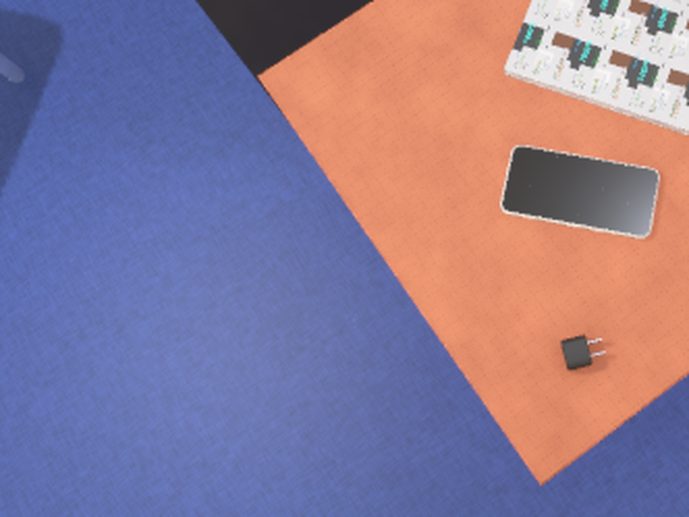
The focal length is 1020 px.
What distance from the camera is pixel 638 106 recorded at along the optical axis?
1.010 meters

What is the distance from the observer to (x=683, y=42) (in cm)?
101.5

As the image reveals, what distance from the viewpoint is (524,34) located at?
1.053 metres

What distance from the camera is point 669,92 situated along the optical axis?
100.7 cm

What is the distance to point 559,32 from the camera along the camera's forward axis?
41.17 inches

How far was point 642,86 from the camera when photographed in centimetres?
101.4

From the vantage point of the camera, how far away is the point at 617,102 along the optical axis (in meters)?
1.016

